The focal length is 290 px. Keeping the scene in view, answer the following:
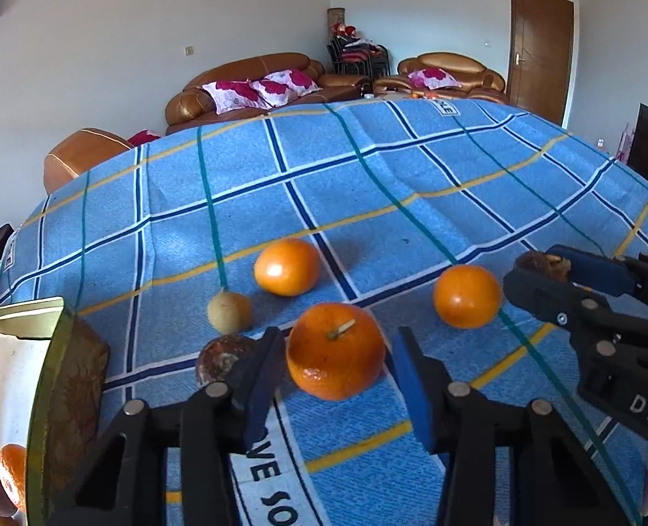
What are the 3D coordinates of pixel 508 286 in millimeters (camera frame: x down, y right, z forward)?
(11, 85, 114)

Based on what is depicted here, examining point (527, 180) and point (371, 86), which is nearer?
point (527, 180)

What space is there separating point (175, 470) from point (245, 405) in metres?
0.09

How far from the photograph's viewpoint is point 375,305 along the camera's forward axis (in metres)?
0.17

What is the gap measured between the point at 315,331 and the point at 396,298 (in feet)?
0.24

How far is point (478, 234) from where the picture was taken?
209 mm

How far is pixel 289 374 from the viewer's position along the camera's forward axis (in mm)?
143

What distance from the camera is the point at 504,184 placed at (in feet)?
0.84

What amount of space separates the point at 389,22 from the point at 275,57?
1.82 m

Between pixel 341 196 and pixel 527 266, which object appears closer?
pixel 527 266

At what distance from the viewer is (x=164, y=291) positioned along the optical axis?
196 millimetres

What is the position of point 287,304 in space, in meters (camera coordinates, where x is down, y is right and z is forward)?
(0.026, -0.023, 0.179)

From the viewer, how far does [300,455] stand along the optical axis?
11.2 cm

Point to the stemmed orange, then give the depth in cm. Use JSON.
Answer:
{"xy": [336, 349], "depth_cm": 11.6}

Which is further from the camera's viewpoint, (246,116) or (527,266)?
(246,116)

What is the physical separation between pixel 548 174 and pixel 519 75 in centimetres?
404.7

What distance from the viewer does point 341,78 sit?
2847 millimetres

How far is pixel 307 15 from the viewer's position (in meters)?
2.78
